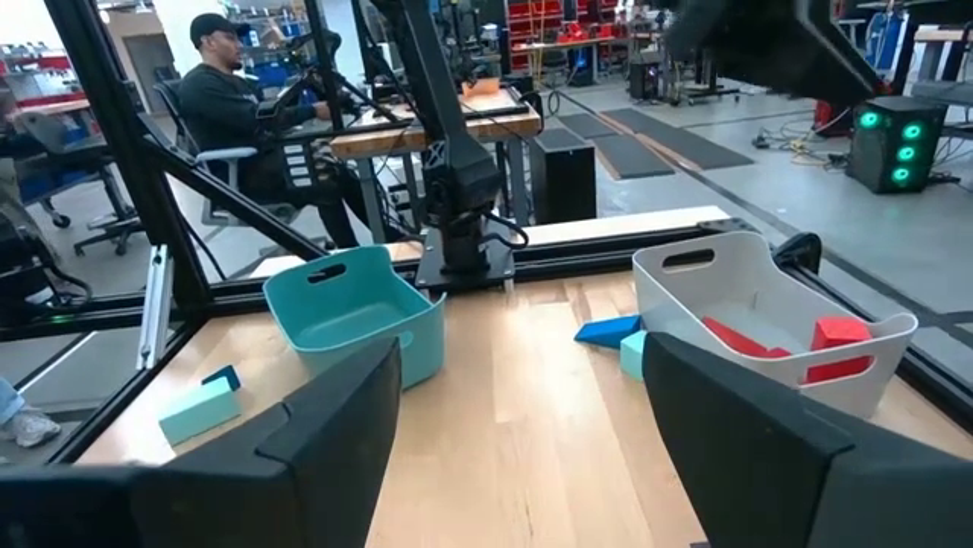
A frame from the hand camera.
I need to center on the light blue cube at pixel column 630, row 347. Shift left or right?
right
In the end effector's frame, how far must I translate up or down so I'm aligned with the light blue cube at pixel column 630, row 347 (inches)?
6.4 inches down
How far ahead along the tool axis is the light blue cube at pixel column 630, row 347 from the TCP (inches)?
11.3 inches
